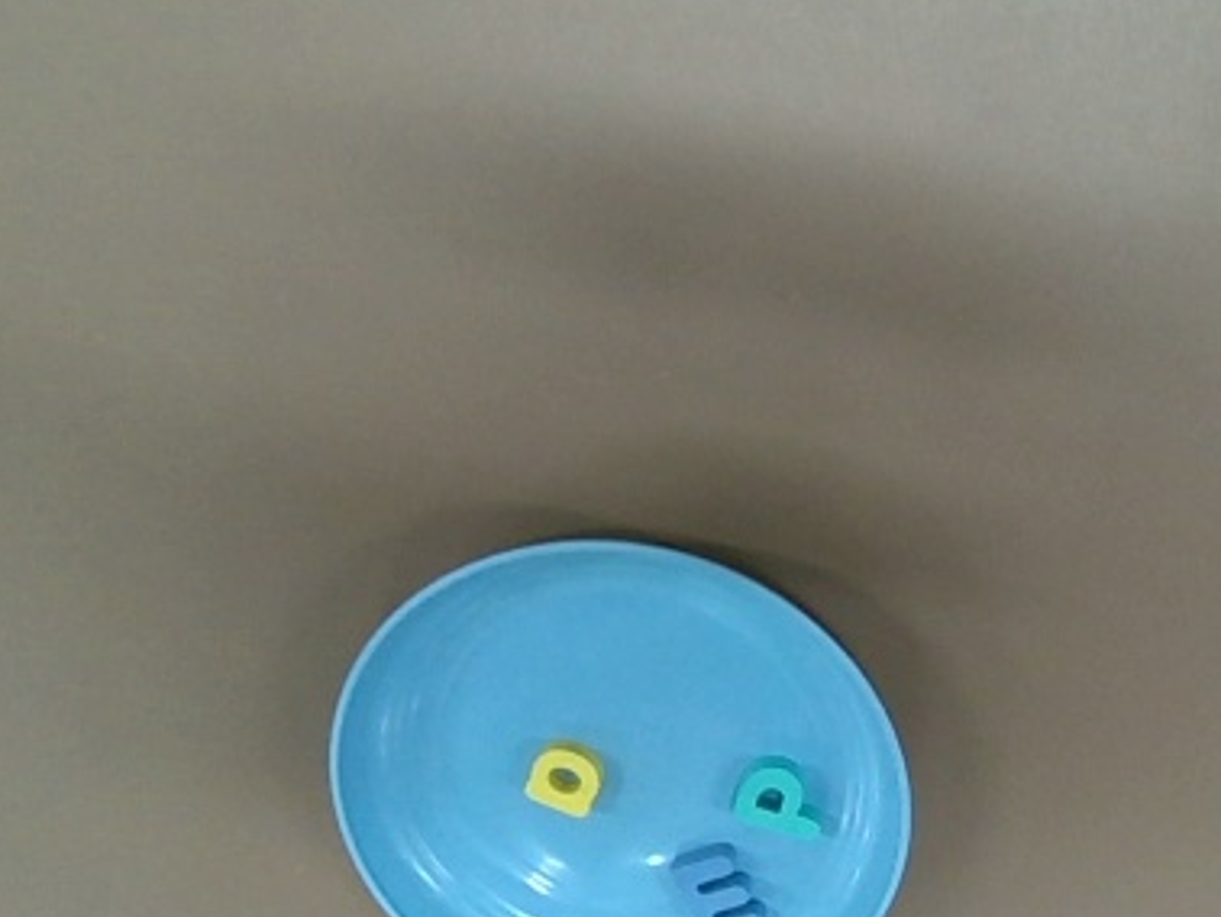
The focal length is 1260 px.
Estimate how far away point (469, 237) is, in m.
0.38
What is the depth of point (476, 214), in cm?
37.3
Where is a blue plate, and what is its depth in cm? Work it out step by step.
Position in the image: (621, 789)
Edge pixels: (343, 694), (901, 880)
Span in the image = √((901 - 343)² + (880 - 694)²) = 588 px
Physical span ≈ 19.7 cm
Distance from the camera = focal length × physical span / span in the image = 1260 × 19.7 / 588 = 42.2 cm
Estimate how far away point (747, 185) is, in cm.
36.2
